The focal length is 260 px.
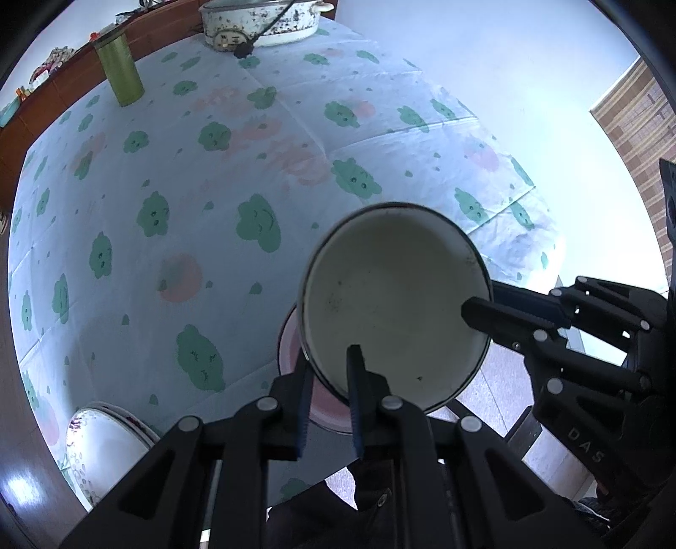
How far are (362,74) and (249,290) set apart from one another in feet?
1.453

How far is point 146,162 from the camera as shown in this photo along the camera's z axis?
260mm

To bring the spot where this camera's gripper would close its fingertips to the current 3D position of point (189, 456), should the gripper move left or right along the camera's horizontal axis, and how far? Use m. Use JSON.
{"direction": "left", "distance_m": 0.039}

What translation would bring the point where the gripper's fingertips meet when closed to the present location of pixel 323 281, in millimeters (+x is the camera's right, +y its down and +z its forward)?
(-4, -39, 22)

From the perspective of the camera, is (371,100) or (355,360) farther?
(371,100)

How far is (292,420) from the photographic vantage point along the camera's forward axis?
74 millimetres

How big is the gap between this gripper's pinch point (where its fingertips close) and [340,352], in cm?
1.9

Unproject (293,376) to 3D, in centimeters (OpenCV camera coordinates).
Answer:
(-1.5, 3.5, 9.9)

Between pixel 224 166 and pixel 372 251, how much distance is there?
0.233 meters

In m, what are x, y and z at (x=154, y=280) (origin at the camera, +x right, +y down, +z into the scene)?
(-0.190, -0.009, 0.232)

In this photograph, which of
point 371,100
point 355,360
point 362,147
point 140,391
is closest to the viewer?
point 355,360

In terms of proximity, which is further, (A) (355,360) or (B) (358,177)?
(B) (358,177)

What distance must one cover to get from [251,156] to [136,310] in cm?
22.6

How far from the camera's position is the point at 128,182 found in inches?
9.88

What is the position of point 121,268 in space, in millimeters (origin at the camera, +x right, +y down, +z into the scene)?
(-244, -24, 228)

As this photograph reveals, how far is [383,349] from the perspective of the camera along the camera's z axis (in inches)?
6.16

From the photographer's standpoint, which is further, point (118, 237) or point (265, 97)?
point (265, 97)

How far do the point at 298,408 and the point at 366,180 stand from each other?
281mm

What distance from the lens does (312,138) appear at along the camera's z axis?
299 mm

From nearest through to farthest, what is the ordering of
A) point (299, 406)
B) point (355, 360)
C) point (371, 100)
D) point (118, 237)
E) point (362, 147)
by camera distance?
point (299, 406), point (355, 360), point (118, 237), point (362, 147), point (371, 100)

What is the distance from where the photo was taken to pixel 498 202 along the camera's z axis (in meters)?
0.325

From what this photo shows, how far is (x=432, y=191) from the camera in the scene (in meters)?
0.306

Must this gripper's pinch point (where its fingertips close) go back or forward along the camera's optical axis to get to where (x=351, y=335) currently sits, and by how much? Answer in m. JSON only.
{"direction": "forward", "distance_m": 0.024}

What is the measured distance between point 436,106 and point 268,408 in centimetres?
52.3

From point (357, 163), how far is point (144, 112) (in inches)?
15.34

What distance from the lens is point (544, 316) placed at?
102 millimetres

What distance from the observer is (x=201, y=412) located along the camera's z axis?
0.692ft
